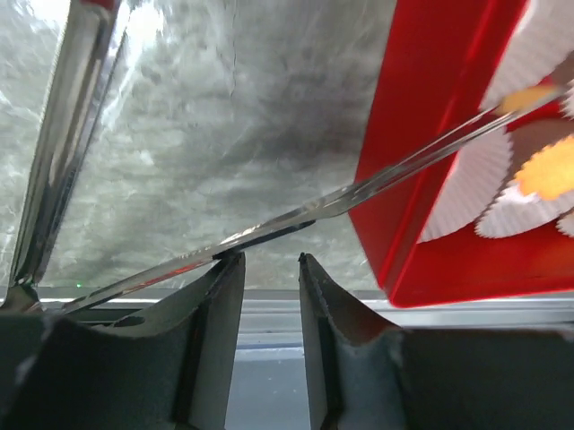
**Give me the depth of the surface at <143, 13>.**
0.127 metres.

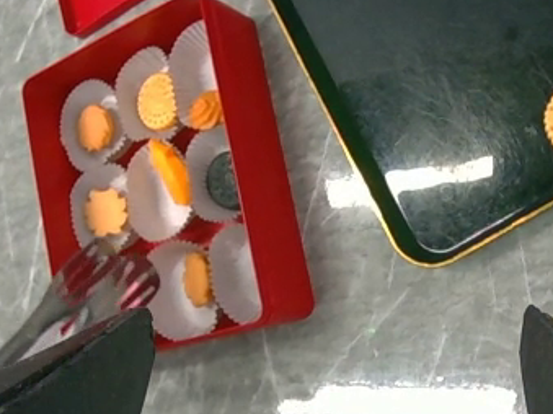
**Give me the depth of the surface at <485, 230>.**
0.407 metres.

